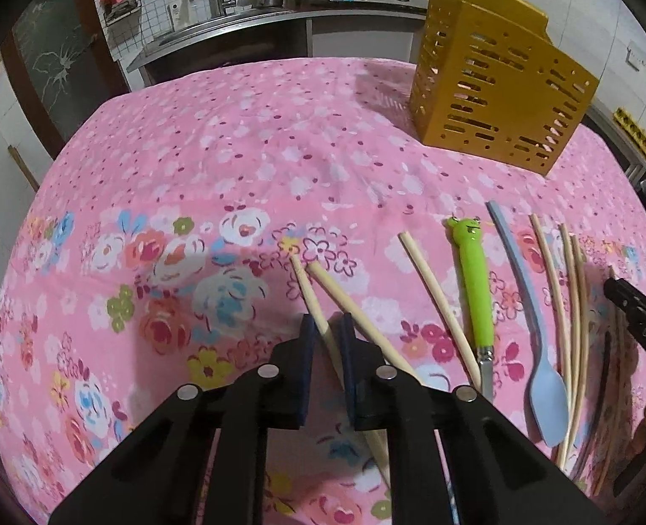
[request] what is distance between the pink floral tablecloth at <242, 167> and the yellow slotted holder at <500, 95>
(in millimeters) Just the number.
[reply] 206
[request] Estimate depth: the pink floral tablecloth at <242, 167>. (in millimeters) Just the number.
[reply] 176
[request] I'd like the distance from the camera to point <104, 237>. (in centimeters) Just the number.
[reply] 14.9
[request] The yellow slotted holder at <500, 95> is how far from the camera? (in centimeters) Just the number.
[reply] 13.3
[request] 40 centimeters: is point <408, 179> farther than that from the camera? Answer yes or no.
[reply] no
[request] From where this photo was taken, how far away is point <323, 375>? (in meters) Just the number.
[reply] 0.116
